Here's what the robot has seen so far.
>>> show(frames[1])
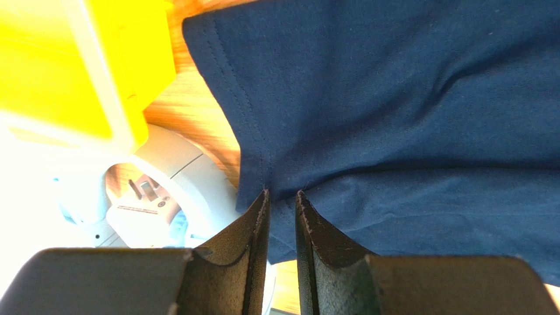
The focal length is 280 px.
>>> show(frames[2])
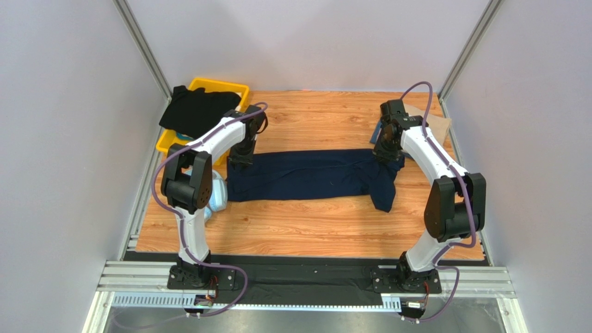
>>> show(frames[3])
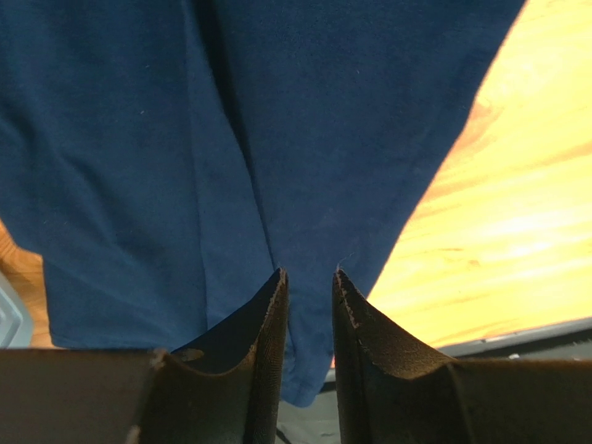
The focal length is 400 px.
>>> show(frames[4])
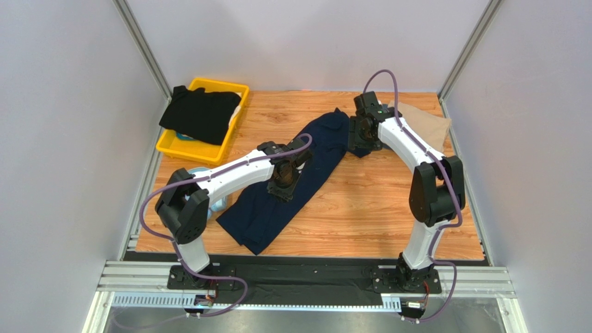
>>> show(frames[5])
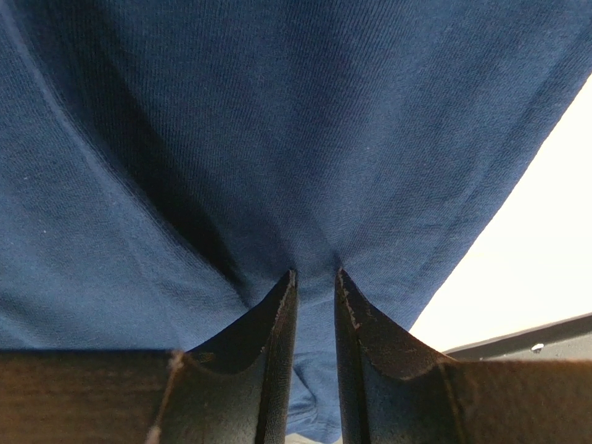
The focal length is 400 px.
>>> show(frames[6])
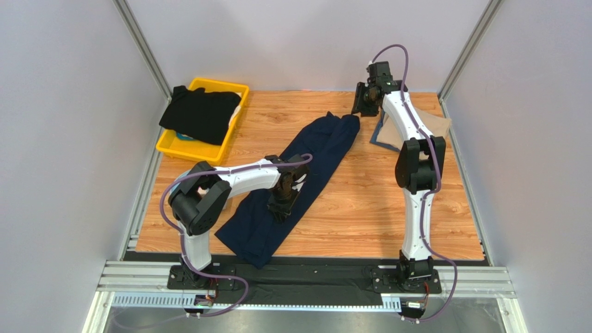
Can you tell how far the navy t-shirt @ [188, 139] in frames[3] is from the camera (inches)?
Approx. 7.2 inches.

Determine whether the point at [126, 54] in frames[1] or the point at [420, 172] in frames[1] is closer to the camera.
The point at [126, 54] in frames[1].

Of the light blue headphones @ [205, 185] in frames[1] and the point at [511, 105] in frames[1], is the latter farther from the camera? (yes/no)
No.

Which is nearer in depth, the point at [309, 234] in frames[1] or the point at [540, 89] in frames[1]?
The point at [309, 234] in frames[1].

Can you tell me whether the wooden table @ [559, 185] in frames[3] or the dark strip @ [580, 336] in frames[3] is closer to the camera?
The wooden table.

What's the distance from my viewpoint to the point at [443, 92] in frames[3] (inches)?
Approx. 6.2 inches.

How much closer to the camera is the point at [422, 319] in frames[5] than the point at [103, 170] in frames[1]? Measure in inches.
1.7 inches.

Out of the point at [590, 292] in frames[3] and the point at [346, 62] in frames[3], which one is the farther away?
The point at [590, 292] in frames[3].

